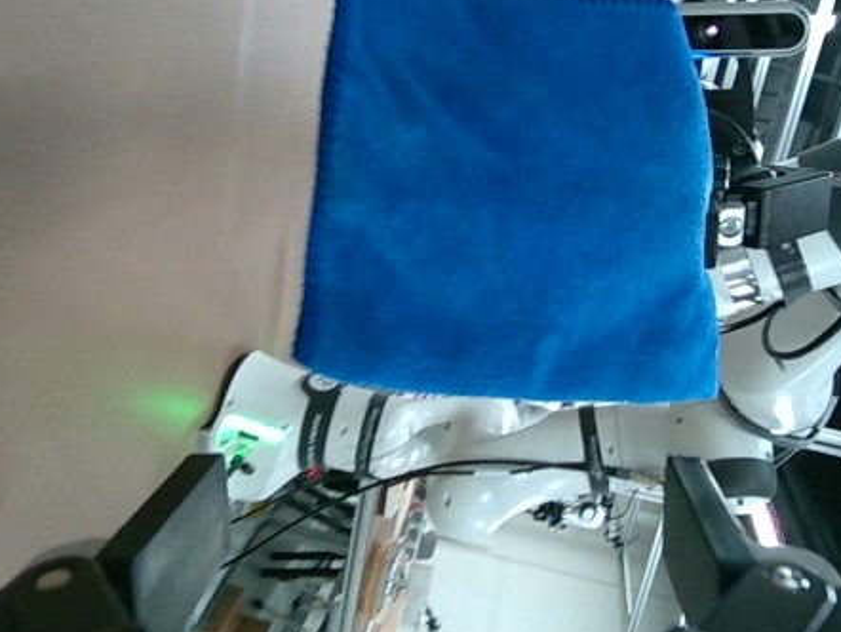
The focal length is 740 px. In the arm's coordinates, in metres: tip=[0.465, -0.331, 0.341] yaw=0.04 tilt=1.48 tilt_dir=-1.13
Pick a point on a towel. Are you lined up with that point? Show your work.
Towel: at (514, 183)
Going straight down, the gripper lands: left of the picture
Error right in the picture ≈ 0.094 m
Error up in the picture ≈ -0.044 m
Picture right, in the arm's axes = (cos(yaw), sin(yaw)) = (cos(0.04), sin(0.04)) = (0.999, 0.040)
Picture up, in the arm's axes = (-sin(yaw), cos(yaw)) = (-0.040, 0.999)
Move = error right × picture right + error up × picture up = 0.094 × (0.999, 0.040) + (-0.044) × (-0.040, 0.999) = (0.096, -0.040) m
New position = tip + move = (0.465, -0.331) + (0.096, -0.040) = (0.561, -0.371) m
Distance to move = √(0.096² + (-0.040)²) = 0.104 m
Lined up (within 0.02 m)? 0.104 ≥ 0.02, so no
